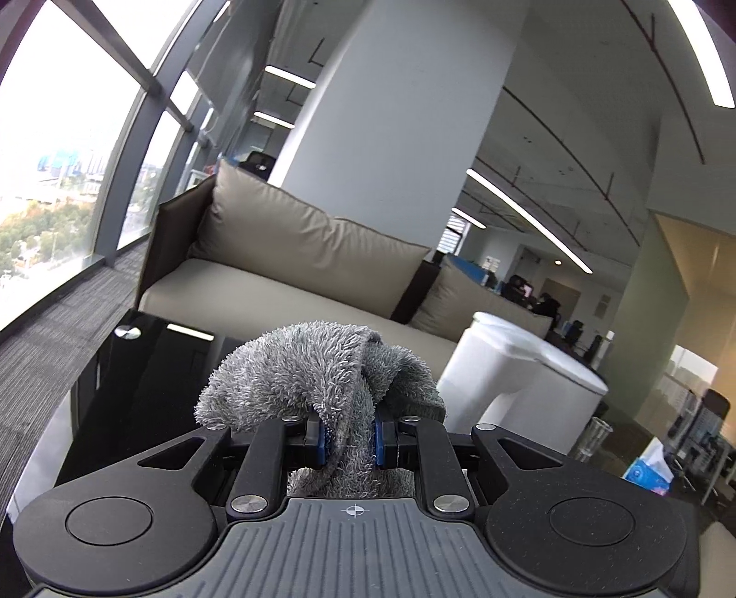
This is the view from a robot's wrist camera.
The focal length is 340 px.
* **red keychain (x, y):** No red keychain visible
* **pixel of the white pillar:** (391, 138)
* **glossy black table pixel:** (138, 368)
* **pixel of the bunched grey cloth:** (313, 373)
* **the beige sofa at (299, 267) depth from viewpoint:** 1.40 metres
